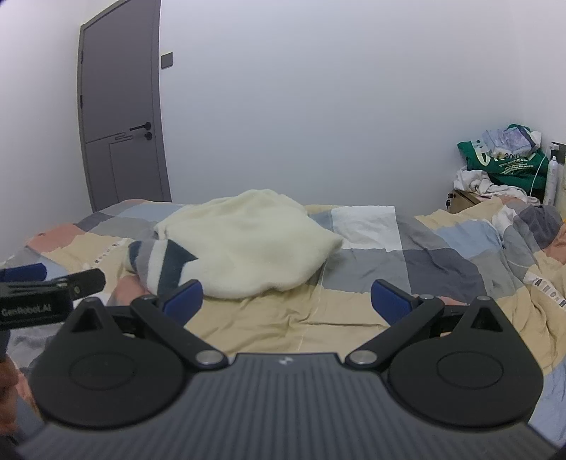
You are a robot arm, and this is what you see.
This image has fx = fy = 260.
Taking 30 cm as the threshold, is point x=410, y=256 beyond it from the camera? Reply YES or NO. YES
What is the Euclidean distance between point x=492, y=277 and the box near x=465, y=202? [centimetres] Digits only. 76.3
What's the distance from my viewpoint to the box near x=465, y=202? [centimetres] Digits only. 103.5
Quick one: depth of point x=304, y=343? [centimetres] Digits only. 37.3
